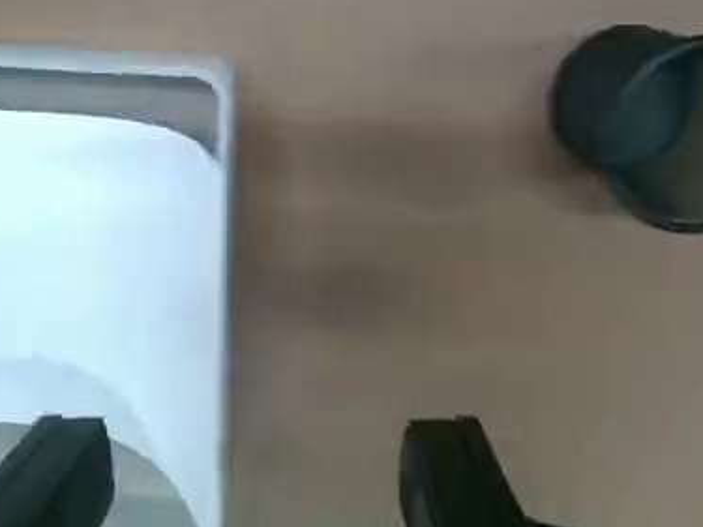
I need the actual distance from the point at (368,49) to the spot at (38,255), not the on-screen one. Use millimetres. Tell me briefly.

Roughly 233 millimeters.

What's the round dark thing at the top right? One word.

Cup

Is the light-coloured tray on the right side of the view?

No, the light-coloured tray is on the left side.

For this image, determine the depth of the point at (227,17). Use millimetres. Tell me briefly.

Approximately 383 millimeters.

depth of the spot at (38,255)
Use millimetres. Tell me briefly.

The camera is 431 millimeters from the spot at (38,255).

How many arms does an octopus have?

An octopus has eight arms.

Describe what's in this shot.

A blurry view of a brown surface with a pale tray holding something white on the left, a dark cup-like object at the top right, and two black gripper fingers at the bottom.

